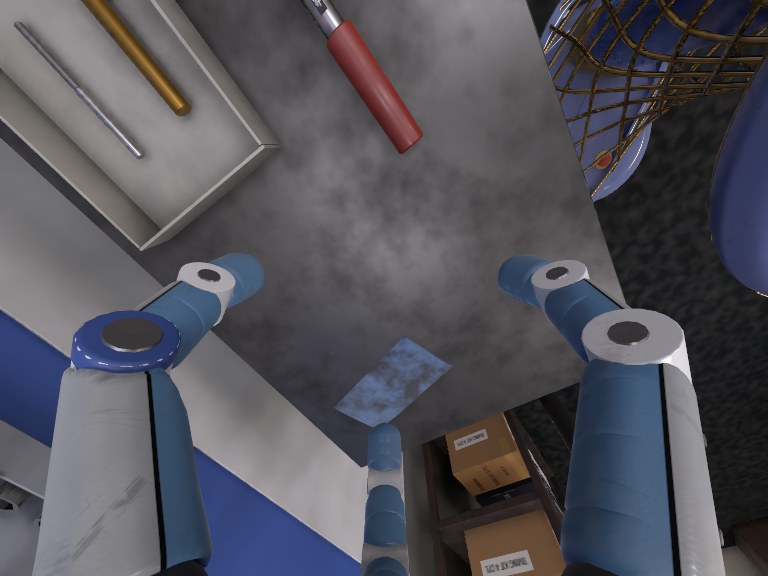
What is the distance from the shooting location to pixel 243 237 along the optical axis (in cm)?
37.7

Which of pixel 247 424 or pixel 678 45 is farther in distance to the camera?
pixel 247 424

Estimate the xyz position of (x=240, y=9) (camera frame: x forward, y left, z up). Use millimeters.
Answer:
(276, 139, 269)

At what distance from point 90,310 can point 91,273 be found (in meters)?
0.083

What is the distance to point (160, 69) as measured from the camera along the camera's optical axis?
28.6 centimetres

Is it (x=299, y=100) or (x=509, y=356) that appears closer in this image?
(x=299, y=100)

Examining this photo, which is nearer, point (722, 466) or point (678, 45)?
point (678, 45)

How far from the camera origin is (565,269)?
3.66 inches

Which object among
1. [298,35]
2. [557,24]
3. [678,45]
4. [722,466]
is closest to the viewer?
[298,35]

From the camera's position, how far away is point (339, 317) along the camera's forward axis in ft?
1.406

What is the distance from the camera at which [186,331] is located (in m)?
0.074

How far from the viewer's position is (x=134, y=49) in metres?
0.274

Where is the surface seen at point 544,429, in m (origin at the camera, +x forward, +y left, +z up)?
(1.690, -0.950, -0.838)

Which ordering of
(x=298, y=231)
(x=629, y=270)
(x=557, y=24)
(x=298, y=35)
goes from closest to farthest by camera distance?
(x=298, y=35), (x=298, y=231), (x=557, y=24), (x=629, y=270)

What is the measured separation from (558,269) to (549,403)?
1.438 metres

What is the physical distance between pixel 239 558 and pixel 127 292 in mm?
575

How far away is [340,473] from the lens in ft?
2.877

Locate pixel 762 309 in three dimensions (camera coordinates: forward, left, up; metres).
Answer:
(1.307, -1.733, -0.098)

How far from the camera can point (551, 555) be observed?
2.934ft

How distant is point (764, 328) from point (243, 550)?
7.366ft

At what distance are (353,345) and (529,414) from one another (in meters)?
1.609

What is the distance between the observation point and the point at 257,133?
28.5 centimetres

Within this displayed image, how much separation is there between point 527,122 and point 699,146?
4.091 ft
